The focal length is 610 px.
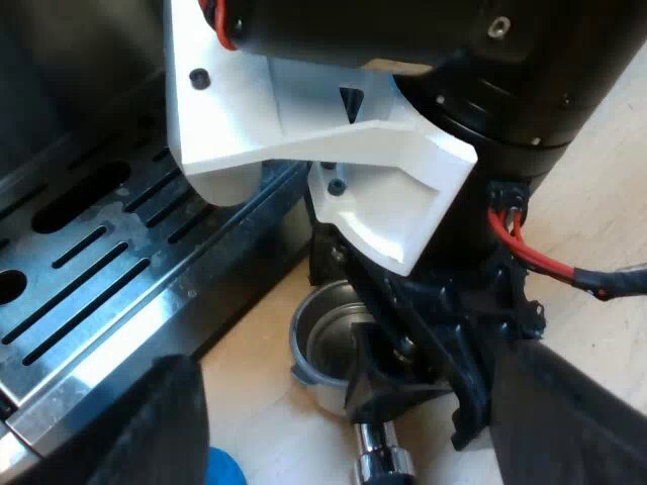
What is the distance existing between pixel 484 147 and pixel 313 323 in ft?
0.49

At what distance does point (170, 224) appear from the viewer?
0.29 m

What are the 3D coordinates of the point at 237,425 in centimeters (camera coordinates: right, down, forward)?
(-4.5, 8.0, 29.2)

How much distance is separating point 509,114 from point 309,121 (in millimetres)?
49

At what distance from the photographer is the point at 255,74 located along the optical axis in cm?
15.9

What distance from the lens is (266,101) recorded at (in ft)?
0.51

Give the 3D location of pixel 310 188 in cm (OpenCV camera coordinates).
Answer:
(-0.7, -2.3, 20.2)

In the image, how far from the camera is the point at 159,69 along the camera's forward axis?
0.36 m

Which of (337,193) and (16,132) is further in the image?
(16,132)

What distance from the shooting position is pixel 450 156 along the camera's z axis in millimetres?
154

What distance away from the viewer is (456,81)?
148 mm

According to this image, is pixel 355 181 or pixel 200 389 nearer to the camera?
pixel 200 389

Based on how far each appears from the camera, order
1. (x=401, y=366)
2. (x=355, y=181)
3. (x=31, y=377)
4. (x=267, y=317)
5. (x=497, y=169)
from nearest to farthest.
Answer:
(x=497, y=169) → (x=355, y=181) → (x=401, y=366) → (x=31, y=377) → (x=267, y=317)

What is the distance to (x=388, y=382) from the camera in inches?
8.14

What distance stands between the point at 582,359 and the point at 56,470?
272 millimetres

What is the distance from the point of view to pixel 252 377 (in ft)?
1.00

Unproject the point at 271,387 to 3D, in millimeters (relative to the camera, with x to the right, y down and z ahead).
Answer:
(-30, 64, 302)

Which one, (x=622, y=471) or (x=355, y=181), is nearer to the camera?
(x=622, y=471)

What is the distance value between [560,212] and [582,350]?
0.288ft

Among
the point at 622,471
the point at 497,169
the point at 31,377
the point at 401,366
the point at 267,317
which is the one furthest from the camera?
the point at 267,317

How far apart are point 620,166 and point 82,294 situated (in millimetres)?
308

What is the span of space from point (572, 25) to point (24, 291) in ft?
0.80

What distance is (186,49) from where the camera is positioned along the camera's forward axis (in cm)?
16.1
